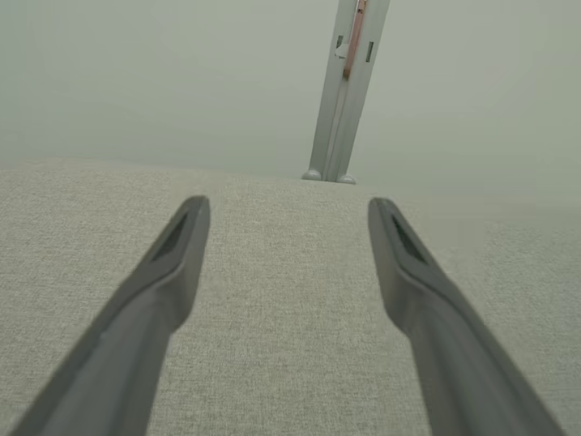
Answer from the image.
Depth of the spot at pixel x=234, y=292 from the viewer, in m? About 0.292 m
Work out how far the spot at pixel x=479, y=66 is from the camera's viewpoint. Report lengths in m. About 0.723 m
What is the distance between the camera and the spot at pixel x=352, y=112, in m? About 0.752 m
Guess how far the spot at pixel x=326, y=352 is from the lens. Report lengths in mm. About 261 mm
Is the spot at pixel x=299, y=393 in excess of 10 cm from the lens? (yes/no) Yes
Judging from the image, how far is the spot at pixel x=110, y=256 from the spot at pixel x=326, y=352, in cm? About 17.7 cm
